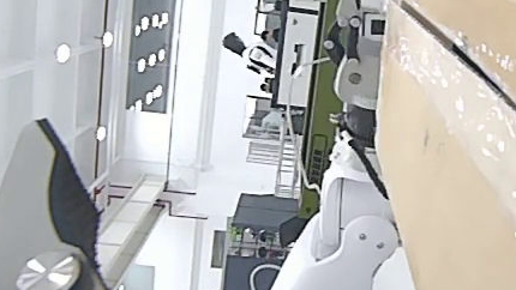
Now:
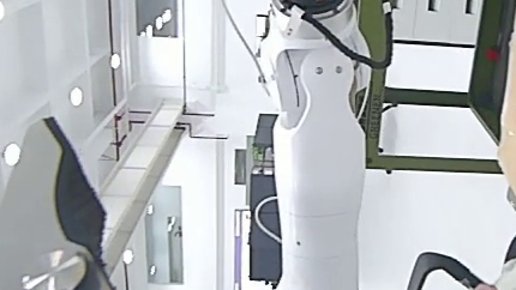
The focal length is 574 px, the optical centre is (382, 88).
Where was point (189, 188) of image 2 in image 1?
[163, 269]
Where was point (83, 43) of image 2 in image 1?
[71, 114]
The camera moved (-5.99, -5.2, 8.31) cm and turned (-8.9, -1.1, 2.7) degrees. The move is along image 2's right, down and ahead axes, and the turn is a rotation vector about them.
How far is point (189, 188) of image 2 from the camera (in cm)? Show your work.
Match in image 1: (163, 269)
Lens distortion: small
With the camera's turn undone = (163, 269) rotated by (8.9, 1.1, -2.7) degrees = (190, 183)
Parallax in y = 183 - 188 = -5 px, too small to triangulate
Depth by eye ≈ 608.9 cm
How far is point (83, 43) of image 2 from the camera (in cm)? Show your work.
Match in image 1: (71, 114)
Lens distortion: small
With the camera's turn undone = (71, 114) rotated by (8.9, 1.1, -2.7) degrees = (84, 39)
Parallax in y = 39 - 43 = -4 px, too small to triangulate
Depth by eye ≈ 622.1 cm
